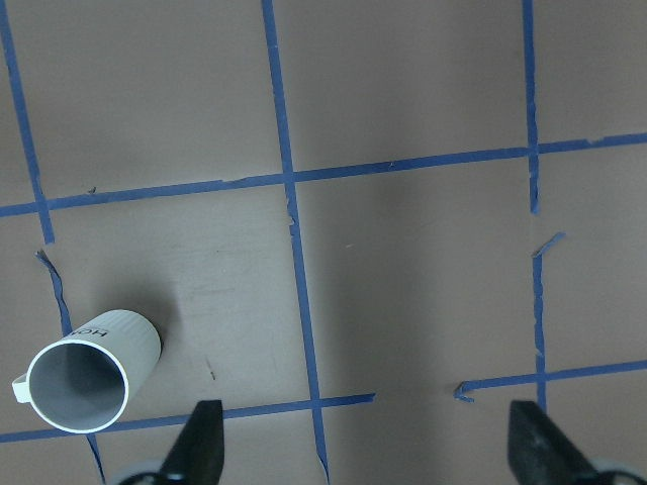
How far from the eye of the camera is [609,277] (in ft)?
1.576

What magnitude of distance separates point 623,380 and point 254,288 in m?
0.404

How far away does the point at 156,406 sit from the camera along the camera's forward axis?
49.1 centimetres

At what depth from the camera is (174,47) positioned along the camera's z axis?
0.433 m

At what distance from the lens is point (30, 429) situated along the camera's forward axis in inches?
19.37

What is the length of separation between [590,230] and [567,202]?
3.9cm

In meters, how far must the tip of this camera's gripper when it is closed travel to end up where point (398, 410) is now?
0.364

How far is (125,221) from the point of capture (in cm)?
45.8

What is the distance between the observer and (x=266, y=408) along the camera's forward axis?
1.620 ft

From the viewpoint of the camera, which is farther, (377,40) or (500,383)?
(500,383)

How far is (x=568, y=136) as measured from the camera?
456 mm

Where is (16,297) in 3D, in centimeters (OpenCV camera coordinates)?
(-30.9, 5.3, 46.7)

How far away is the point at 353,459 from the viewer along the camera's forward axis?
50.6 centimetres

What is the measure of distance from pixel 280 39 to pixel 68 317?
1.129 feet

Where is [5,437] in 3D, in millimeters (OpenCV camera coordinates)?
(-339, 204, 493)

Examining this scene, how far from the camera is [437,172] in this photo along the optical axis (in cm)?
45.8

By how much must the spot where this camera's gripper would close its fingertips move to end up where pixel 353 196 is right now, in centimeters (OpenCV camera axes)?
(1.4, -10.5, 30.0)

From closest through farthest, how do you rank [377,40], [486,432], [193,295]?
[377,40]
[193,295]
[486,432]

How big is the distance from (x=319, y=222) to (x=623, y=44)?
335 mm

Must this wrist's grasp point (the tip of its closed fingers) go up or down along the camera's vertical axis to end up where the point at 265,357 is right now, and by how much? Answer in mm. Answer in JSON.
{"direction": "down", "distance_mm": 59}

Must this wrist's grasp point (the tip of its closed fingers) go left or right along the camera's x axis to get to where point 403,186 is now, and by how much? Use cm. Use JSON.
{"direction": "right", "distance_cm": 6.4}

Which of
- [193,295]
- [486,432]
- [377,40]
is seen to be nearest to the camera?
[377,40]

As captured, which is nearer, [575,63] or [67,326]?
[575,63]

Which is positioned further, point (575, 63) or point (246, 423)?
point (246, 423)

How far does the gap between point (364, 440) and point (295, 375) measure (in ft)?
0.342

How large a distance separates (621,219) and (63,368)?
1.828 feet

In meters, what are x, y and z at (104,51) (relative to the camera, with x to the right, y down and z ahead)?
(-0.204, -0.178, 0.431)
